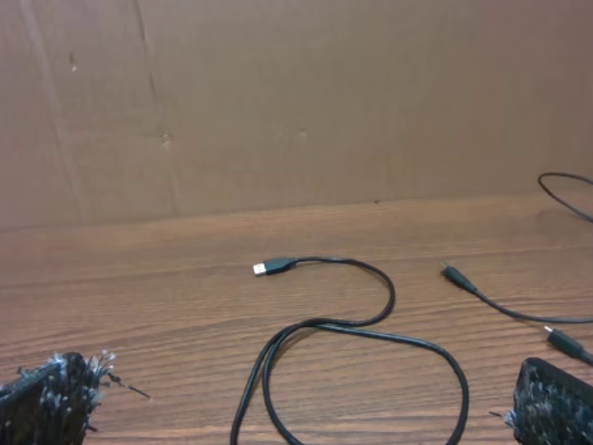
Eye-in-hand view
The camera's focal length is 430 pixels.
Input: what depth is the surface at (x=432, y=242) at
A. 0.08 meters
B. 0.14 meters
C. 0.51 meters
D. 0.27 meters
Output: C. 0.51 meters
Input: what depth is the brown cardboard wall at (x=289, y=93) at
A. 1.05 meters
B. 0.57 meters
Output: B. 0.57 meters
Input: what depth is the surface at (x=464, y=41) at
A. 1.03 meters
B. 0.54 meters
Output: B. 0.54 meters
Input: what depth is the surface at (x=207, y=376) at
A. 0.19 meters
B. 0.34 meters
Output: B. 0.34 meters
Input: what depth is the surface at (x=249, y=161) at
A. 0.36 meters
B. 0.61 meters
Output: B. 0.61 meters
Input: what depth is the surface at (x=206, y=157) at
A. 0.61 meters
B. 4.27 meters
C. 2.23 meters
D. 1.16 meters
Output: A. 0.61 meters
Input: distance from the brown cardboard wall at (x=289, y=93) to the surface at (x=464, y=41)?
A. 0.24 meters
B. 0.12 meters
Output: A. 0.24 meters
